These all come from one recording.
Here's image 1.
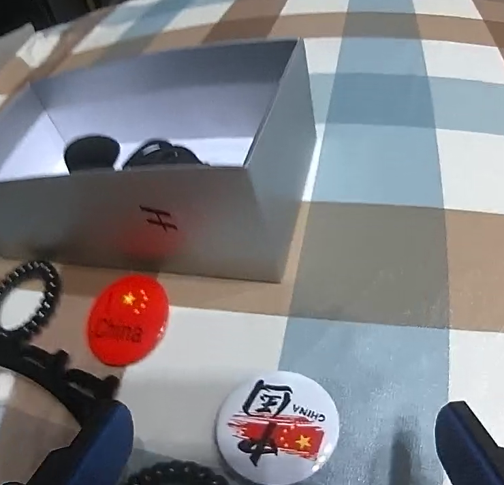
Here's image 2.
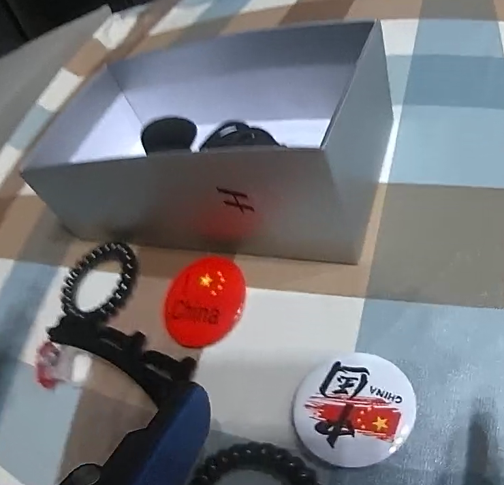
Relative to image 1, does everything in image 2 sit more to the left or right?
right
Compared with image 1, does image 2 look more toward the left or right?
left
